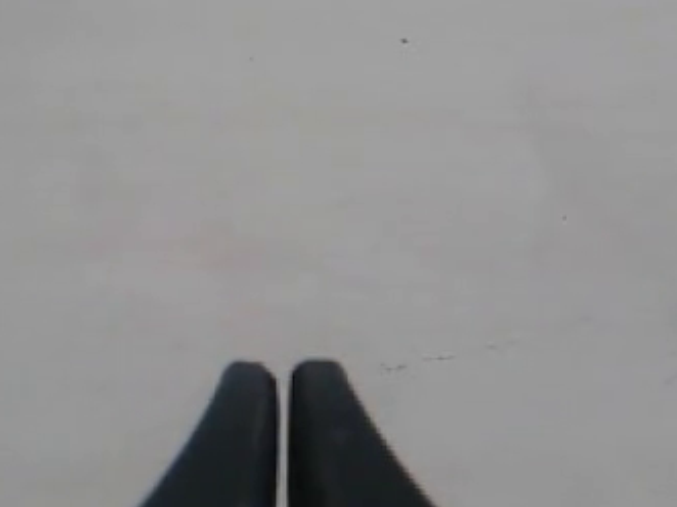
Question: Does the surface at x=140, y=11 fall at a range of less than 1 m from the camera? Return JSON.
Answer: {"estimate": true}

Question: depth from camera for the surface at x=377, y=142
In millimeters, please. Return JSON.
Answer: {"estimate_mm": 457}

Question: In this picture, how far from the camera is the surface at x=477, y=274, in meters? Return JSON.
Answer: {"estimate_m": 0.394}

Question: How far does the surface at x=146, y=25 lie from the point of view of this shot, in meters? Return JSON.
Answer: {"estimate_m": 0.532}

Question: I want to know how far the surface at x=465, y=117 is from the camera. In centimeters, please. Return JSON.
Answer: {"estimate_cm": 47.3}

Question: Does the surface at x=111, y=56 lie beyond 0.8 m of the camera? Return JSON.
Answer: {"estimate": false}

